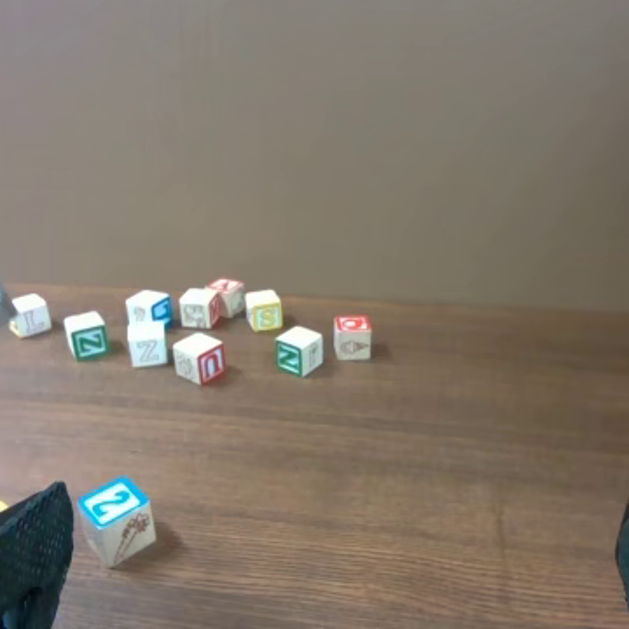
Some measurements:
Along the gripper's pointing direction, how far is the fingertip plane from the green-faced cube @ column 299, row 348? 351 mm
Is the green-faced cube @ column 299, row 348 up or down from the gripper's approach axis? down
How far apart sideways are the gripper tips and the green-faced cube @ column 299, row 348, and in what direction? left: 41 mm
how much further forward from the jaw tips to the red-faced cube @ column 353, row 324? 392 mm
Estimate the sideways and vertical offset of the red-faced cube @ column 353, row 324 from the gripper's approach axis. right: 5 mm, down: 151 mm
